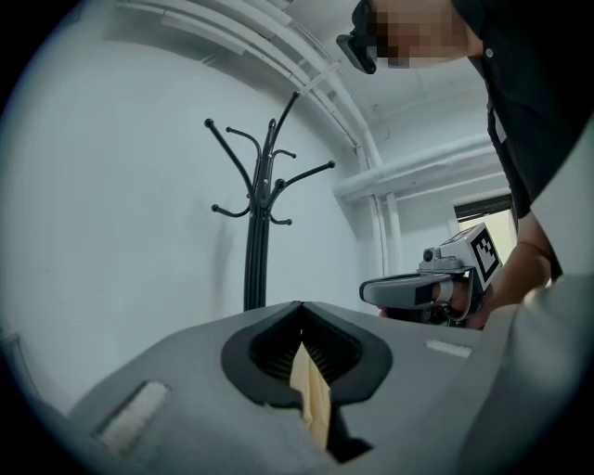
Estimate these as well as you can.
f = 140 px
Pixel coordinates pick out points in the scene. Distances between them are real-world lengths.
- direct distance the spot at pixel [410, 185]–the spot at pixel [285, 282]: 141.4 centimetres
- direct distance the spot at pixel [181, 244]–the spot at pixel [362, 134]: 186.9 centimetres
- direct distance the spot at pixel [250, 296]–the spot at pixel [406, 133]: 221.0 centimetres
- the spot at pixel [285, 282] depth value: 82.4 centimetres
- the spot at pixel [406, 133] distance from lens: 124.2 centimetres
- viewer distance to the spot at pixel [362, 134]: 130.3 centimetres
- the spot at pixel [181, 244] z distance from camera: 48.0 centimetres
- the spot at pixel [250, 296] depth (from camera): 28.7 centimetres
